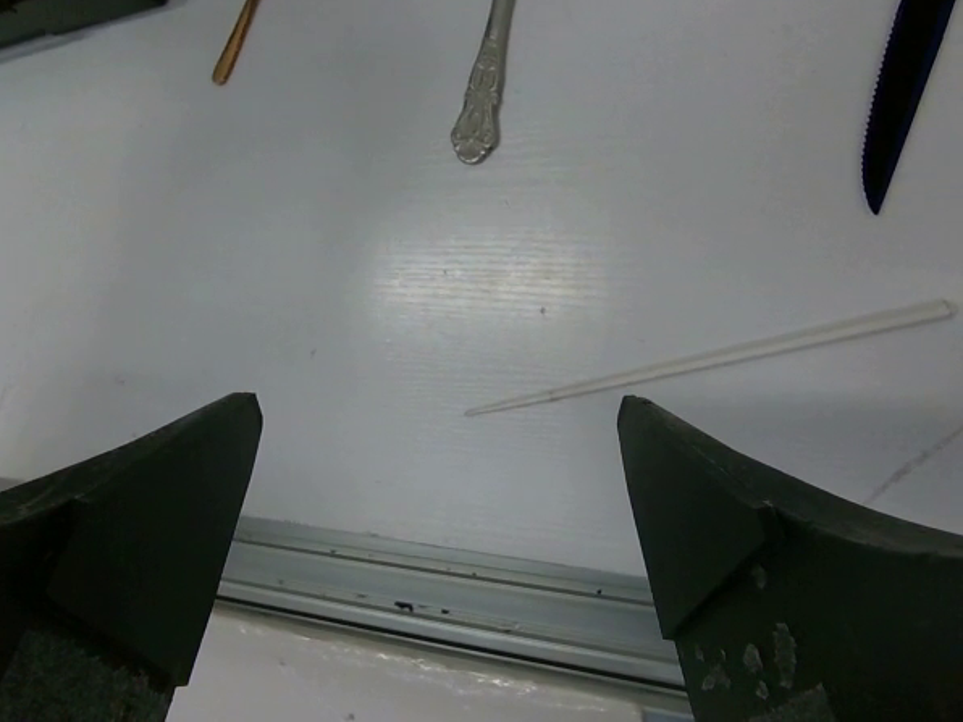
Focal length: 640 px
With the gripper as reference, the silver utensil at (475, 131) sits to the right.
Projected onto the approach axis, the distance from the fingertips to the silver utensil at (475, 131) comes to 22.7 cm.
